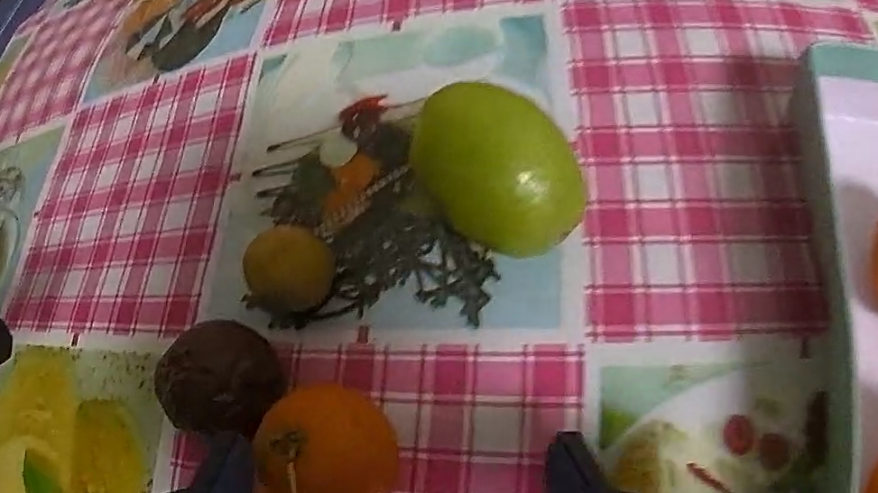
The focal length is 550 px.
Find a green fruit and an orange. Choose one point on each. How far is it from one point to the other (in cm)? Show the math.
Green fruit: pixel (499, 168), depth ~ 12.6 cm
Orange: pixel (324, 445), depth ~ 11.7 cm
Difference in the image plane ~ 7.4 cm
Depth difference = 12.6 - 11.7 = 0.9 cm
Straight-line distance = sqrt(difference in the image plane**2 + depth difference**2) = sqrt(7.4**2 + 0.9**2) = 7.5 cm
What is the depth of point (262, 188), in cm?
19.0
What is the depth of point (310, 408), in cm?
12.4
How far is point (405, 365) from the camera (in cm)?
15.0
